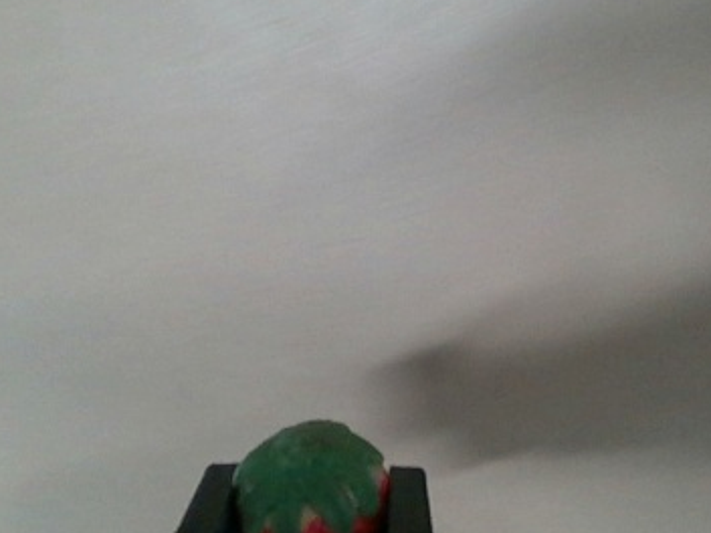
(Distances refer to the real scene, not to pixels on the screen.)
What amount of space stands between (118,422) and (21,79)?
4.18 inches

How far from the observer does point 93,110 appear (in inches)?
8.38

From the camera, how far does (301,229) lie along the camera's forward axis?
0.203 metres

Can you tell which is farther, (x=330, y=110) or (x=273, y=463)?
(x=330, y=110)

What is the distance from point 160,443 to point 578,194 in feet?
0.479

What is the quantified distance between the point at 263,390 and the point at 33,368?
80mm

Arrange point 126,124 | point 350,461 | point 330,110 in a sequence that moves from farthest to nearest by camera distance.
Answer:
point 126,124 → point 330,110 → point 350,461

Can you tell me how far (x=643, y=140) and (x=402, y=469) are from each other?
0.086 meters

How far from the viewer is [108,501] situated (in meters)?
0.257

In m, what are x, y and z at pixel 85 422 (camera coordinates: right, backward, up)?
(-0.085, -0.249, -0.049)

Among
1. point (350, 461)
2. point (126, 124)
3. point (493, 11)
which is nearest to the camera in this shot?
point (350, 461)

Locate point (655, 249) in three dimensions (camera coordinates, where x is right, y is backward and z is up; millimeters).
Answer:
(67, -174, 4)

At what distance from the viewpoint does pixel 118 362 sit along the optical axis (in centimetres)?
23.8

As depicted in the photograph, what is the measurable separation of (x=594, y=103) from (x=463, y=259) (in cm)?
4.8

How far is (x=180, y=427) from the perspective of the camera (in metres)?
0.238

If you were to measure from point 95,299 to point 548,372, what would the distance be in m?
0.132

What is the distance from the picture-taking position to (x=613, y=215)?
17.5 cm

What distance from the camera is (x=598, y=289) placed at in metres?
0.181

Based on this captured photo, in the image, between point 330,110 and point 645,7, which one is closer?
point 645,7

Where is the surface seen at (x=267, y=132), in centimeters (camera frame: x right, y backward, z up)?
(-2.2, -19.7, 3.4)

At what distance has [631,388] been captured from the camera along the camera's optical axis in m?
0.187

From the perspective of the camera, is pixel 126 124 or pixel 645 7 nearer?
pixel 645 7

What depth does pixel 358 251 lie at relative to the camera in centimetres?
20.0
